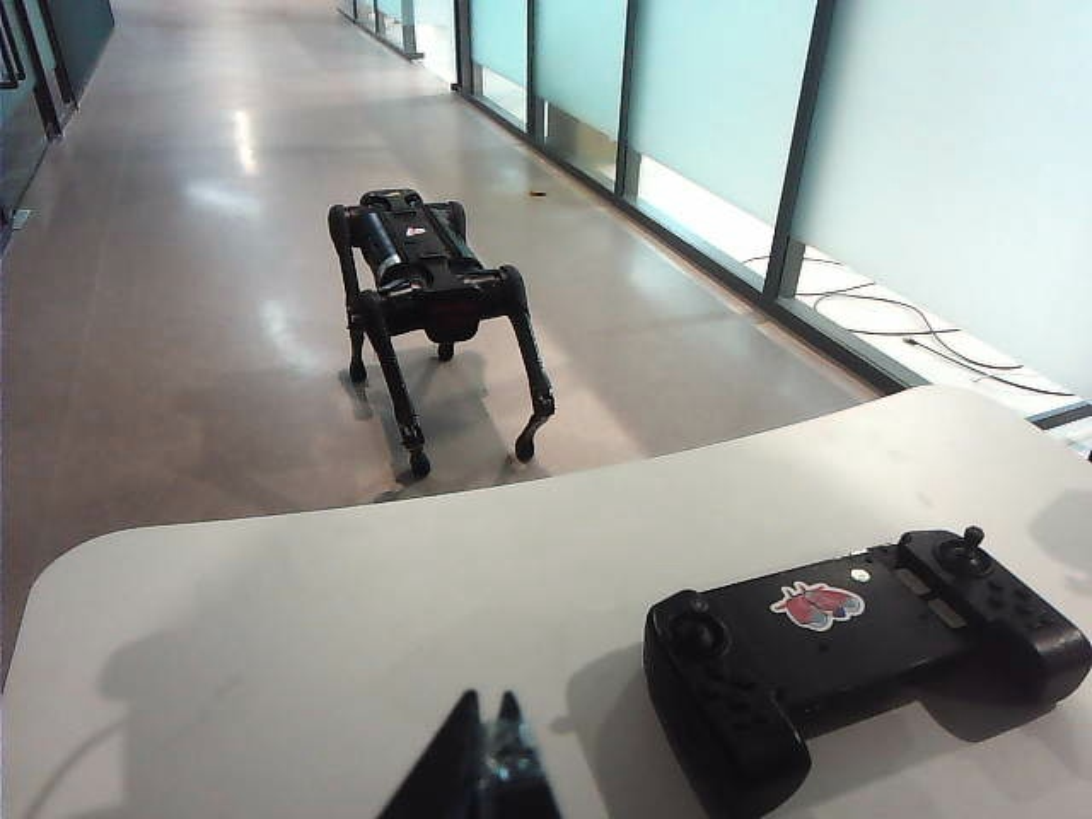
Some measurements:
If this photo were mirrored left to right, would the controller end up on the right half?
no

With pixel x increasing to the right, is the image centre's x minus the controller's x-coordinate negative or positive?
negative

